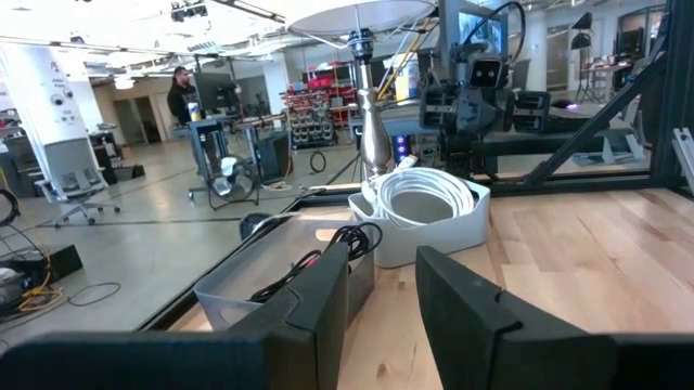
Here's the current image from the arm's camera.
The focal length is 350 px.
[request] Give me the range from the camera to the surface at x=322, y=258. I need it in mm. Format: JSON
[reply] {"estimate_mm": 96}
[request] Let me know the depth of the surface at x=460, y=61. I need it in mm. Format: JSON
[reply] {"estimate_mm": 501}
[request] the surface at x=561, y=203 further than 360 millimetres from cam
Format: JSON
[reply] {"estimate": true}
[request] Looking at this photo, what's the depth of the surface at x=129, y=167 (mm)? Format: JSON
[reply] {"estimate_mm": 4302}
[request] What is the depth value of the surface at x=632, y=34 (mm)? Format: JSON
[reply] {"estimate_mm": 2934}
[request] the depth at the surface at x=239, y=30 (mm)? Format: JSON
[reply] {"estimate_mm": 3963}
